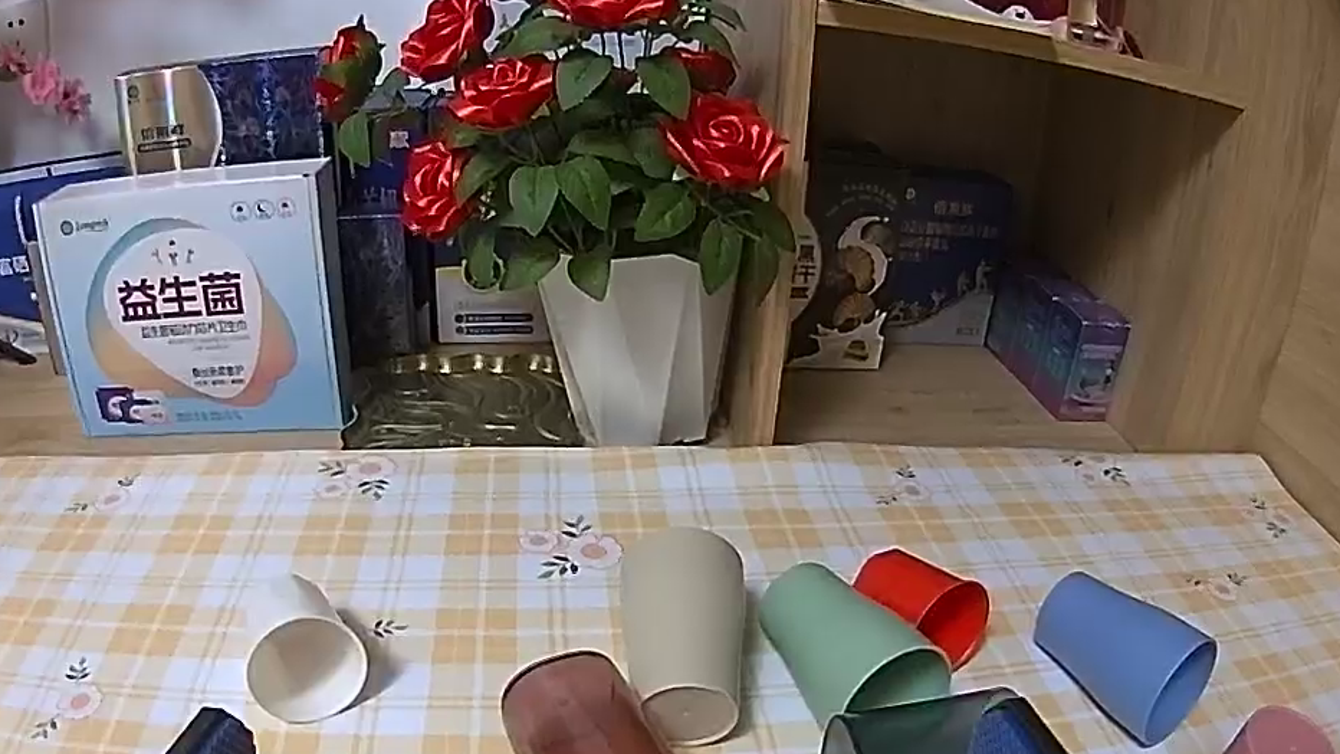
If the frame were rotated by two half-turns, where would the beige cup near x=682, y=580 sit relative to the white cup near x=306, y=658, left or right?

Right

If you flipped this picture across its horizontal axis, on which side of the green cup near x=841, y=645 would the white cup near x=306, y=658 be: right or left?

Left

